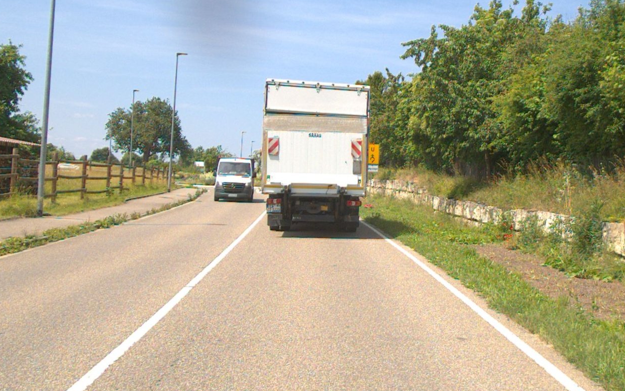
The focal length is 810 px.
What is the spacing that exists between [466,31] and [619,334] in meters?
27.9

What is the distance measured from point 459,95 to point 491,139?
2438mm

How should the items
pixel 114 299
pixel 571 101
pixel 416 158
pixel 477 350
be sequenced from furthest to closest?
pixel 416 158 → pixel 571 101 → pixel 114 299 → pixel 477 350

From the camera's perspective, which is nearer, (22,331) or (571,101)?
(22,331)

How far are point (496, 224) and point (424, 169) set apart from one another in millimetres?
25107

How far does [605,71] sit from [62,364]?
584 inches

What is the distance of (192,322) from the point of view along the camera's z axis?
8.39 m

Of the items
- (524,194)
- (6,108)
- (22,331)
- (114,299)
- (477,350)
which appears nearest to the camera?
(477,350)

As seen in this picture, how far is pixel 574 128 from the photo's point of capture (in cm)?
2077

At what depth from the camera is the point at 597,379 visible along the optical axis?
6.09 meters

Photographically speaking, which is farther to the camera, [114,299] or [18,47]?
[18,47]

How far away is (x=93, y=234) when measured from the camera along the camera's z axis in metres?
19.4

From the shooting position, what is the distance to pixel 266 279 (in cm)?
1203

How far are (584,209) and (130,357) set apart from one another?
10464mm

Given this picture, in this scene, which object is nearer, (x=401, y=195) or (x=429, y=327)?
(x=429, y=327)

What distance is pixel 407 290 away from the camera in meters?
11.1

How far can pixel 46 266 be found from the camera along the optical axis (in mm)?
12906

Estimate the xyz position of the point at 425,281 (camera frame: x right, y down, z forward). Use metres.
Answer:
(1.68, 1.21, 11.99)

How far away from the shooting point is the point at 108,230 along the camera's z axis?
812 inches

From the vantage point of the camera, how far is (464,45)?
95.8ft

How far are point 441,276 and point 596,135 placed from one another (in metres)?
8.72

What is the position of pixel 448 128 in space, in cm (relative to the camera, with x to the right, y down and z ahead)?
(466, -219, 2751)

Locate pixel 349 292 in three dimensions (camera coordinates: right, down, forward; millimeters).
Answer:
(504, 1225, 10824)
